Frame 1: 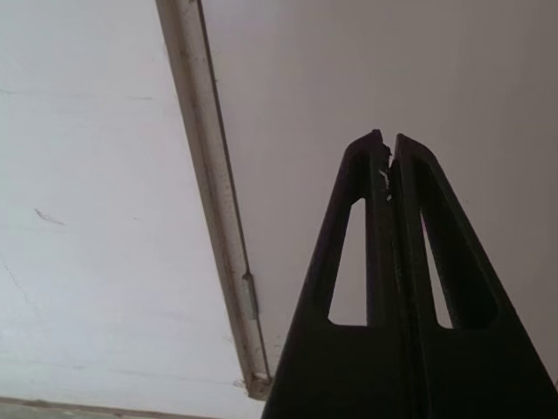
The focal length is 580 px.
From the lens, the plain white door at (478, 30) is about 54.2 cm away.
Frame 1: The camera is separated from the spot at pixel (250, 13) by 57.9 cm.
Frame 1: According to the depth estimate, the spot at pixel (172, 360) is 103.9 cm from the camera.
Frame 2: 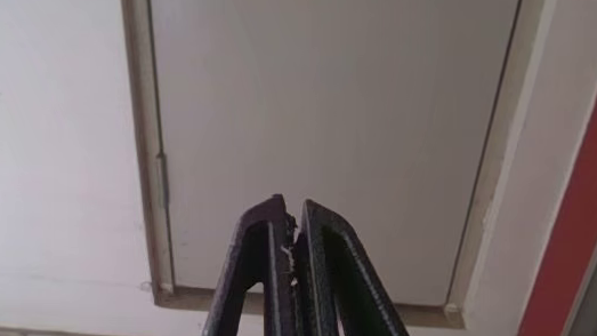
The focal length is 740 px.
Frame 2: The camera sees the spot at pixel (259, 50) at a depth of 109.6 cm.
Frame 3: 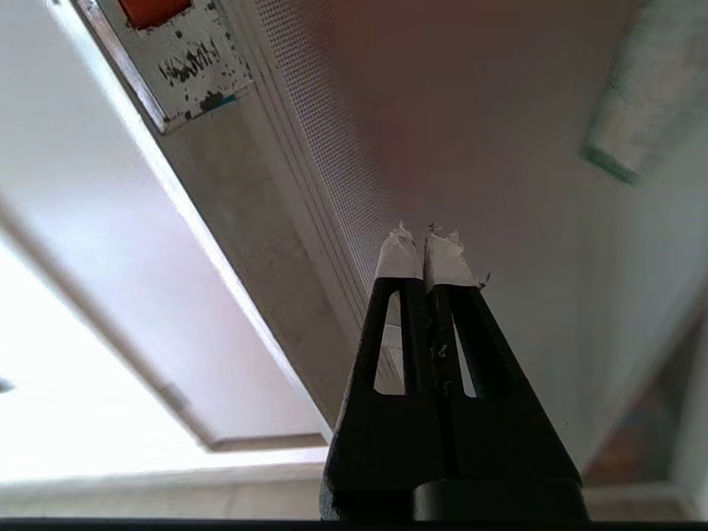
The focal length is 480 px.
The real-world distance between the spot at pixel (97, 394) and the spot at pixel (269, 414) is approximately 47.7 cm.
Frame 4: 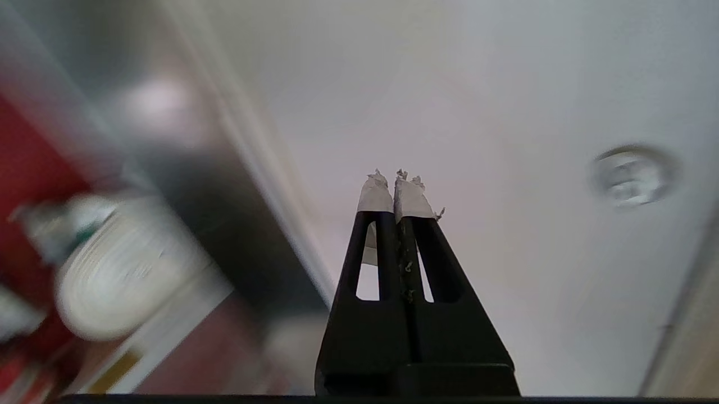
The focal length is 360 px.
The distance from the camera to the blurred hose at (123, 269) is 62.3 cm.
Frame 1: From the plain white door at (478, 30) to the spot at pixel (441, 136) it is 13.4 cm.
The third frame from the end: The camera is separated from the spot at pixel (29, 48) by 107.6 cm.
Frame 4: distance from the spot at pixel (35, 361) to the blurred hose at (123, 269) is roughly 19.8 cm
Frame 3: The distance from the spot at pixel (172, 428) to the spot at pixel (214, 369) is 32.0 cm.
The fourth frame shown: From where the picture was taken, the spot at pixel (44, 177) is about 61.3 cm away.
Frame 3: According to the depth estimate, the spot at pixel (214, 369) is 128.6 cm from the camera.
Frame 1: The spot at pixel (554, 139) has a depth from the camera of 61.3 cm.
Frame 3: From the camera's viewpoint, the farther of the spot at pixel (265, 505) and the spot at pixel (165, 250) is the spot at pixel (265, 505).
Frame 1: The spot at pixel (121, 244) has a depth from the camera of 83.3 cm.
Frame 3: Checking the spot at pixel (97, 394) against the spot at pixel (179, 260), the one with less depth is the spot at pixel (179, 260).
